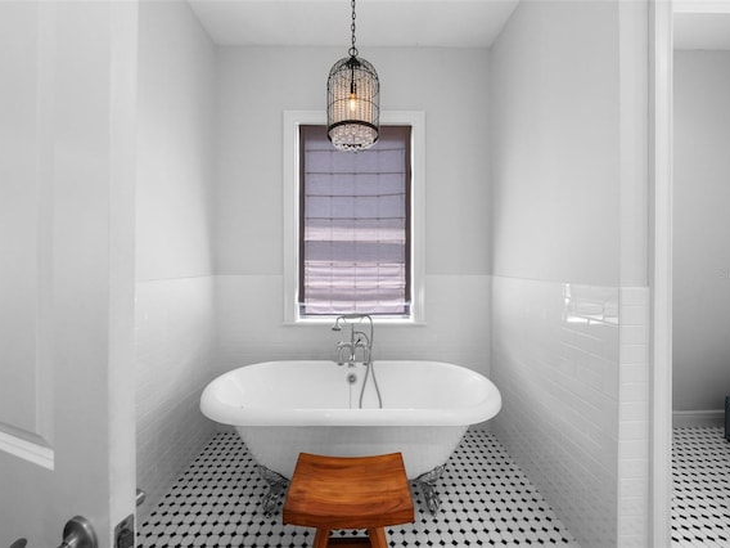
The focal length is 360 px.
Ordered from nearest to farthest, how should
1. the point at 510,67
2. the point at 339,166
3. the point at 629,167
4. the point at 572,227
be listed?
the point at 629,167, the point at 572,227, the point at 510,67, the point at 339,166

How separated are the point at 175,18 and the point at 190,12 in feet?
0.93

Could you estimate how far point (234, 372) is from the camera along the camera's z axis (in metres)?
2.13

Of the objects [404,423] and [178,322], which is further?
[178,322]

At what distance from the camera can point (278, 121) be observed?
2588 mm

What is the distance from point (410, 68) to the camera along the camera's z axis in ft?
8.59

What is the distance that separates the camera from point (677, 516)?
1692mm

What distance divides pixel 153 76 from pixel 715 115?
332 centimetres

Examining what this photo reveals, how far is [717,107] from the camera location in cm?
234

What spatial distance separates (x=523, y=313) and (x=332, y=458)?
135 centimetres

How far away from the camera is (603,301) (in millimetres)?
1468

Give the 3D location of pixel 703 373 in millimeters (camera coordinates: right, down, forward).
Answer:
(2255, 666, 2462)

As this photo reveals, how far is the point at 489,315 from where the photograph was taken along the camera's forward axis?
8.70 ft

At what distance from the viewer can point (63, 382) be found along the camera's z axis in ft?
1.56

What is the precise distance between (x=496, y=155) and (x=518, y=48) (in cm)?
63

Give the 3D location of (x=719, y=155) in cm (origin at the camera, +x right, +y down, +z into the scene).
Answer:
(224, -75, 234)

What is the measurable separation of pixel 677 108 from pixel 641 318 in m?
1.83

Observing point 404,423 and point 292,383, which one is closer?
point 404,423

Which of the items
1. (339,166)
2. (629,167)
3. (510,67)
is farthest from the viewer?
(339,166)

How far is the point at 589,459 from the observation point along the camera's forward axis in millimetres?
1555

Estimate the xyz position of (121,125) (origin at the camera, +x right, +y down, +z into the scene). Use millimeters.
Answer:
(-332, -202, 478)

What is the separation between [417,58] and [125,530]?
9.67ft
